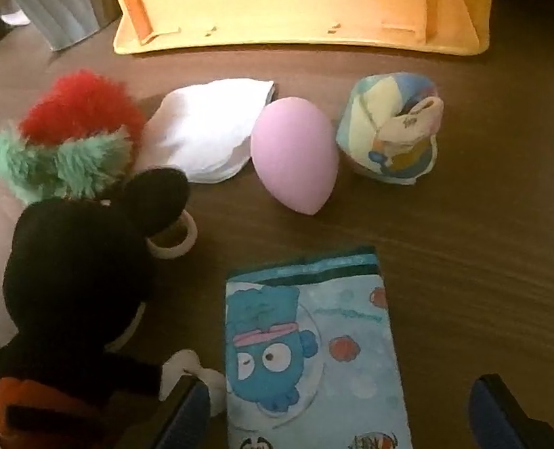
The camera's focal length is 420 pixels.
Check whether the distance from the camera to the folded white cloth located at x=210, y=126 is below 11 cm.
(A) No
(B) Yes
A
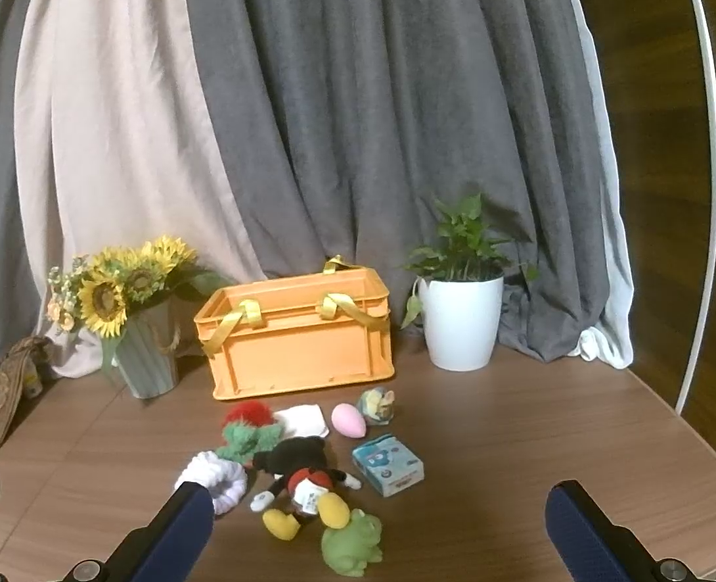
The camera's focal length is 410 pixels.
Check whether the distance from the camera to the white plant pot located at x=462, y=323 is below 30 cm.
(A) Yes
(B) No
B
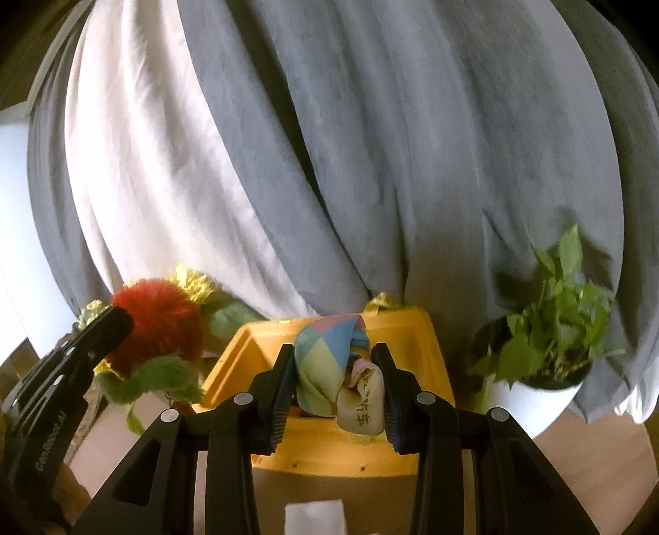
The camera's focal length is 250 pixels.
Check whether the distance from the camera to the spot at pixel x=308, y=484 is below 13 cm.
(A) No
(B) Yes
A
